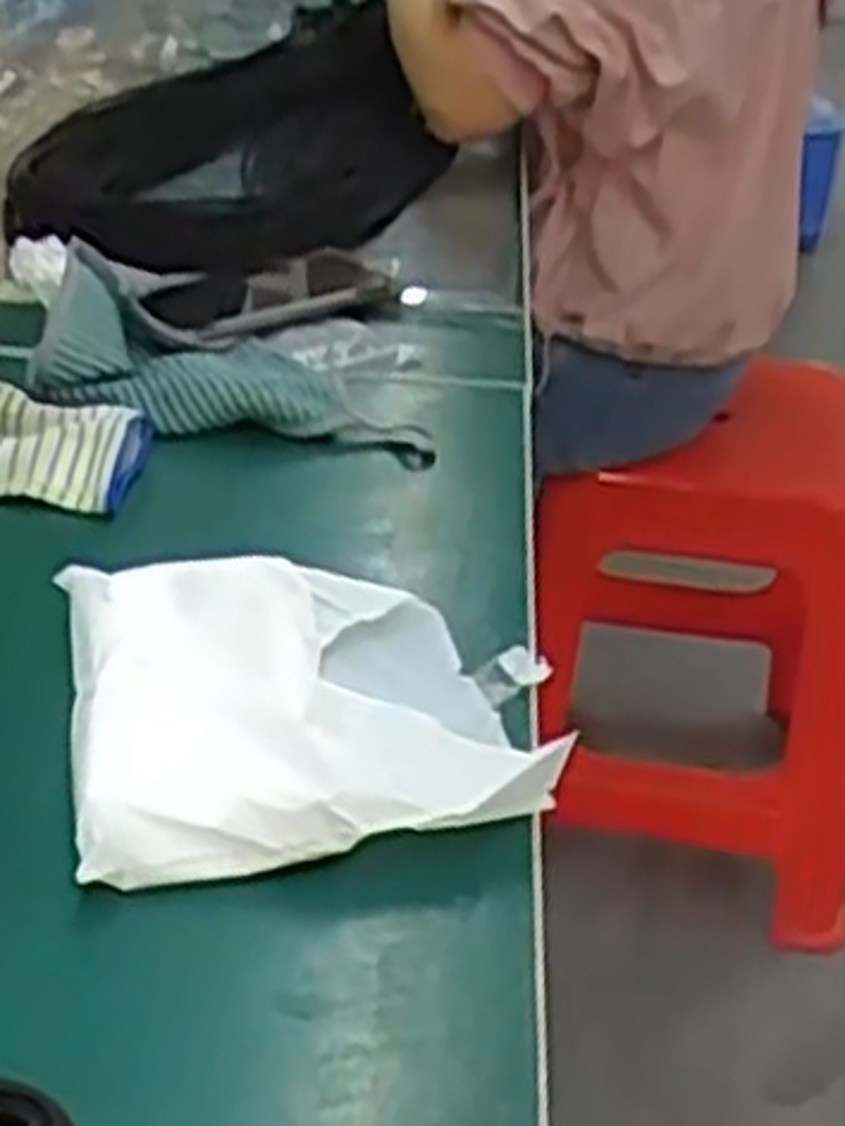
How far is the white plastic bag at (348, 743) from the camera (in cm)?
61.4
